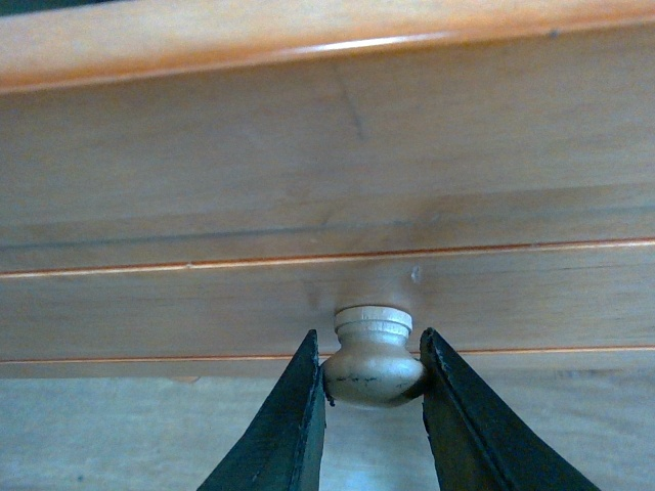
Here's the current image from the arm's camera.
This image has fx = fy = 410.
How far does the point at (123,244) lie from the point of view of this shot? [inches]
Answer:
2.8 in
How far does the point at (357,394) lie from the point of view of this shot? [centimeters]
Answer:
8.4 cm
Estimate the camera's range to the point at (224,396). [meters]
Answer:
0.404 m
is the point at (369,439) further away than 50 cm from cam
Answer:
no
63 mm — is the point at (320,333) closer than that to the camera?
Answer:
no
